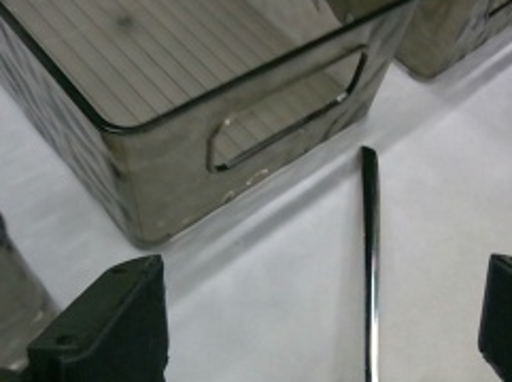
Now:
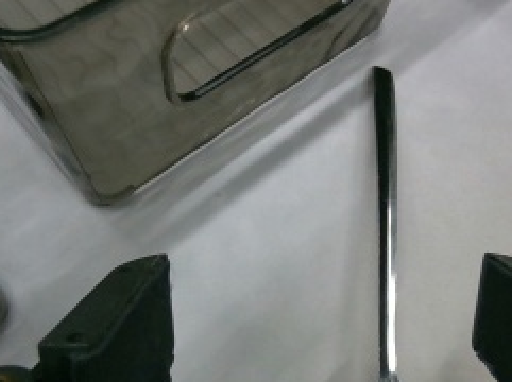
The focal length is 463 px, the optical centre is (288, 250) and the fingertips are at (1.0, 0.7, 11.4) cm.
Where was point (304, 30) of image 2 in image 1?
[309, 120]
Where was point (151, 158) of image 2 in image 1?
[186, 212]
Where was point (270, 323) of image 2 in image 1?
[277, 347]
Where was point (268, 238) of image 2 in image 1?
[276, 280]
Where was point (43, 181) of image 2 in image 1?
[97, 228]
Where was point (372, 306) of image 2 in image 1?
[360, 335]
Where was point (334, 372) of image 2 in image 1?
out of view
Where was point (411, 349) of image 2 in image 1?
[390, 371]
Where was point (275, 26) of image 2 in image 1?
[288, 117]
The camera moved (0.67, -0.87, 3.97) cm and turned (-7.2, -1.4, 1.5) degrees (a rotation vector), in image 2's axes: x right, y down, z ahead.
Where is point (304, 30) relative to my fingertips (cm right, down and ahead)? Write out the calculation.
Match in image 1: (309, 120)
Lens distortion: small
Corrected for the turn = (309, 120) rotated by (7.2, 1.4, -1.5) degrees = (317, 54)
Shift in y = 54 - 30 = 24 px
Pixels from centre = 54 - 250 = -196 px
Depth = (focal length * move down - pixels from centre * move ahead) / shift = (463 * (-0.87) - (-196) * 3.97) / 24 = (-402.81 - (-778.12)) / 24 = 375.31 / 24 = 15.6 cm
Right of the camera = (x - centre x) * depth / focal length = (304 - 288) * 15.6 / 463 = 0.5 cm
Down from the camera = (y - centre y) * depth / focal length = (30 - 250) * 15.6 / 463 = -7.4 cm
Offset = (right, down, depth) - fingertips = (0.5, -7.4, 15.6) - (1.0, 0.7, 11.4) = (-0.5, -8.1, 4.2) cm
Between the fingers? no
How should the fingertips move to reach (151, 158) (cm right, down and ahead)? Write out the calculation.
Match in image 1: (186, 212)
Lens distortion: small
Corrected for the turn = (186, 212) rotated by (7.2, 1.4, -1.5) degrees = (194, 155)
Shift in x = 194 - 151 = 43 px
Pixels from centre = 194 - 288 = -94 px
Depth = (focal length * move right - pixels from centre * move ahead) / shift = (463 * 0.67 - (-94) * 3.97) / 43 = (310.21 - (-373.18)) / 43 = 683.39 / 43 = 15.9 cm
Right of the camera = (x - centre x) * depth / focal length = (151 - 288) * 15.9 / 463 = -4.7 cm
Down from the camera = (y - centre y) * depth / focal length = (158 - 250) * 15.9 / 463 = -3.2 cm
Offset = (right, down, depth) - fingertips = (-4.7, -3.2, 15.9) - (1.0, 0.7, 11.4) = (-5.7, -3.9, 4.5) cm
Between the fingers? no
